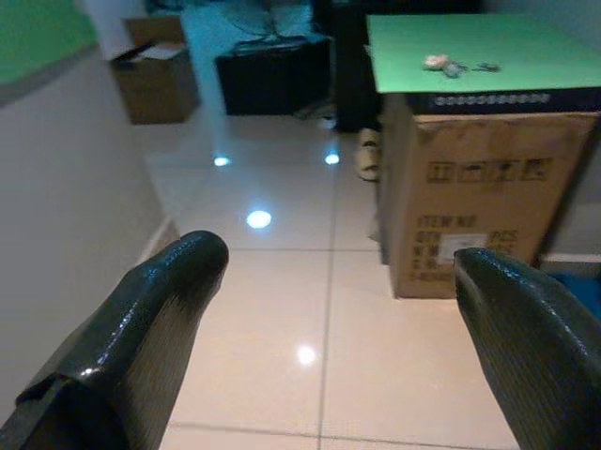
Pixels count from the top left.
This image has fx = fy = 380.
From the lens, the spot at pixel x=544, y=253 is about 93 cm away.
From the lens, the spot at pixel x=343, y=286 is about 106 cm away.
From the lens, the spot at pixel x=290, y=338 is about 95 cm away.
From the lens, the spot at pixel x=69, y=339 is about 6 cm away.
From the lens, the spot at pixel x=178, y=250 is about 9 cm away.
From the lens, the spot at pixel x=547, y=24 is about 93 cm away.
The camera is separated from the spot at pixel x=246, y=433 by 80 cm.
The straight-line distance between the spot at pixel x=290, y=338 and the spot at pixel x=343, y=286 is 21 cm.
